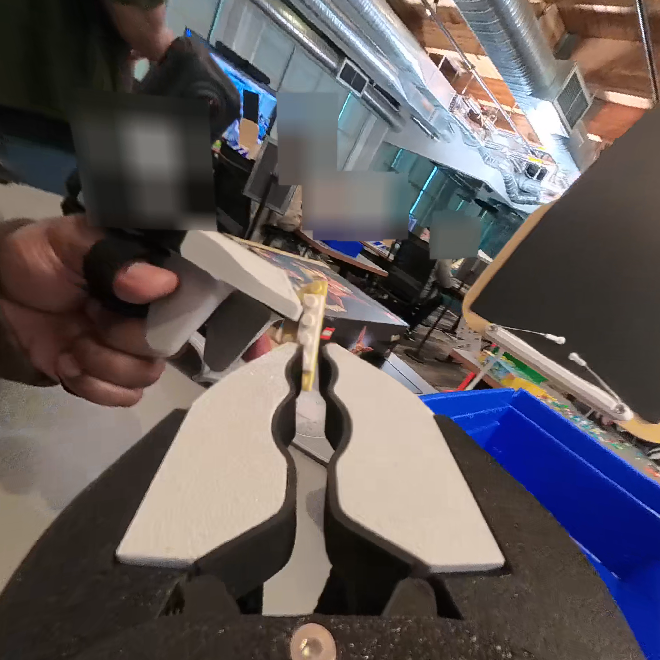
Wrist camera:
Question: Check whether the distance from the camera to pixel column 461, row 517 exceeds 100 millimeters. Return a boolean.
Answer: False

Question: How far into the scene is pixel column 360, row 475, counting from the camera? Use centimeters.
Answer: 7.7 centimeters

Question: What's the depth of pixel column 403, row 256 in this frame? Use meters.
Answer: 4.163 meters

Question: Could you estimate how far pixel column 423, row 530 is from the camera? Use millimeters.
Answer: 66 millimeters

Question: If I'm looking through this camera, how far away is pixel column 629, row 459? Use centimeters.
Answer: 165.1 centimeters

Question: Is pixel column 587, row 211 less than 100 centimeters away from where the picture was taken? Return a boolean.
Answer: True

